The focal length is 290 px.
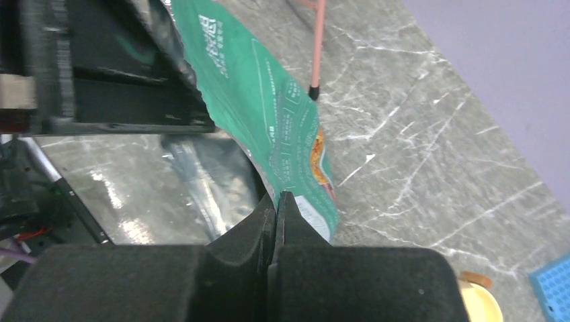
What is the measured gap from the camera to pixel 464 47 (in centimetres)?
57.5

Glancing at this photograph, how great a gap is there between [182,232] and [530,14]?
0.651 m

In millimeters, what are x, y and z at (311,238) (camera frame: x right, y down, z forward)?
(6, 23, 85)

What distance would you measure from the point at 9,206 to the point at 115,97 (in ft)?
0.974

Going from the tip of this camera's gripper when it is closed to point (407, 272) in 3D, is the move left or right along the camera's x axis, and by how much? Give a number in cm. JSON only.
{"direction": "right", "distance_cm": 1.8}

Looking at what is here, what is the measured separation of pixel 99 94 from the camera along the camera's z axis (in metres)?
0.115

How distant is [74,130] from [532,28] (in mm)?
633

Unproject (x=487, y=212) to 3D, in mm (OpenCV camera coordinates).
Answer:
(390, 105, 570)

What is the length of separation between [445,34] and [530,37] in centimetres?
14.8

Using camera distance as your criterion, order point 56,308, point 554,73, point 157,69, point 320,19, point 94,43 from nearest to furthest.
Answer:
point 56,308 → point 94,43 → point 157,69 → point 320,19 → point 554,73

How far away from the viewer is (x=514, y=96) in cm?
55.8

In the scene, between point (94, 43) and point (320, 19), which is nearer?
point (94, 43)

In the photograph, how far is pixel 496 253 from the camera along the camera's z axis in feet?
1.833

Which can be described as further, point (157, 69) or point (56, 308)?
point (157, 69)

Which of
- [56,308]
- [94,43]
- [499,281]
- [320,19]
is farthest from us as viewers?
[499,281]

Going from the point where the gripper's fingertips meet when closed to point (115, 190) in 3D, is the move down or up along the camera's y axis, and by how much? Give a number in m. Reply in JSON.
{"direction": "down", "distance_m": 0.028}

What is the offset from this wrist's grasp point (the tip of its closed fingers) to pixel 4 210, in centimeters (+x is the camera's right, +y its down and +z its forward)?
(-28.9, 3.4, 14.9)

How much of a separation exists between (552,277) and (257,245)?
730mm

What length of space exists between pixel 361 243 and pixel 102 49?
0.478 metres

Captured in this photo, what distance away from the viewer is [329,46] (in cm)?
56.3

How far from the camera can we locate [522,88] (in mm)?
536

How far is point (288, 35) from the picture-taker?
548 mm

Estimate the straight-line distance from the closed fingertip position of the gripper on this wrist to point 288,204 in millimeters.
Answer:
31

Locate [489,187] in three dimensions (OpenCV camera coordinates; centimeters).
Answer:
(40.2, 5.6, 58.2)

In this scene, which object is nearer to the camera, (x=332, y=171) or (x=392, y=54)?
(x=332, y=171)

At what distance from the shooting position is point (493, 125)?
610mm

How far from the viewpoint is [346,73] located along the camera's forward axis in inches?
22.05
